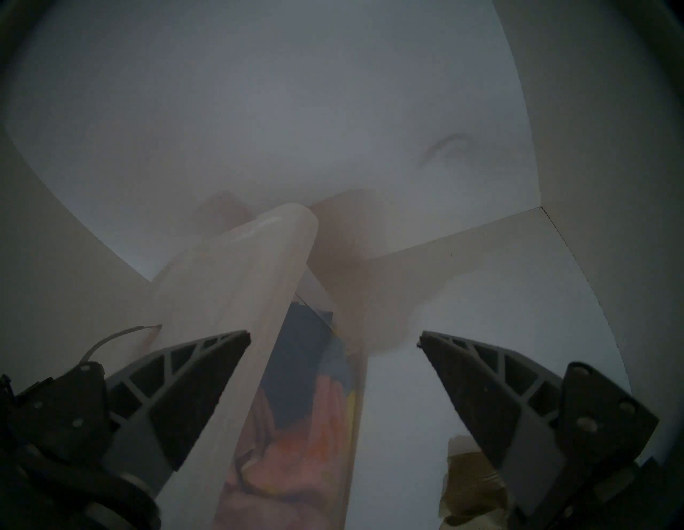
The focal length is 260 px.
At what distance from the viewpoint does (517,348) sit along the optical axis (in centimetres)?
28.1

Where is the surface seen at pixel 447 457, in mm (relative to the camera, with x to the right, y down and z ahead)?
(112, 202, 236)

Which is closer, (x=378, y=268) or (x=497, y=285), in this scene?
(x=497, y=285)

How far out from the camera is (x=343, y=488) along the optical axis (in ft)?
0.866

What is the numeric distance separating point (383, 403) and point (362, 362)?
69 mm

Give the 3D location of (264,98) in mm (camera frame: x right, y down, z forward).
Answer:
(-103, -229, 344)

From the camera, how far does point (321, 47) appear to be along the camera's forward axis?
0.291 meters

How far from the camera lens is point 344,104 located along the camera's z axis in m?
0.340

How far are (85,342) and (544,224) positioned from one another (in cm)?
99.7

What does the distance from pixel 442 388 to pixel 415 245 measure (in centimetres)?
26.5

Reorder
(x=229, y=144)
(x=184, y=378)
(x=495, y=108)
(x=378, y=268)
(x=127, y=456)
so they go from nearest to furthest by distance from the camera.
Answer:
(x=127, y=456), (x=184, y=378), (x=495, y=108), (x=229, y=144), (x=378, y=268)

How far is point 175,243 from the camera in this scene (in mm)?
582

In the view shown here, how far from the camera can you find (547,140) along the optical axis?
28.1 centimetres

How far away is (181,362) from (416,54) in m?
0.381

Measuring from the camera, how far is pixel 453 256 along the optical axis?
42.3cm

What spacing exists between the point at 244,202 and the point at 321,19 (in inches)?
12.45

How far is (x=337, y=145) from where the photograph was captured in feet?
1.252

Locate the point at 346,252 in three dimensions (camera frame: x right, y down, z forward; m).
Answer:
(0.017, -0.018, 0.526)

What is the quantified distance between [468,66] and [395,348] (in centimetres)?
38.5

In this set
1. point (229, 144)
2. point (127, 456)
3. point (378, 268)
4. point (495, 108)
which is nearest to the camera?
point (127, 456)

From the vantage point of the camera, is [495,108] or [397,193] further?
[397,193]

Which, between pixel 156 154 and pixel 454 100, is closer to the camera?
pixel 454 100

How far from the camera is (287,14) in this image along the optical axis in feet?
0.871
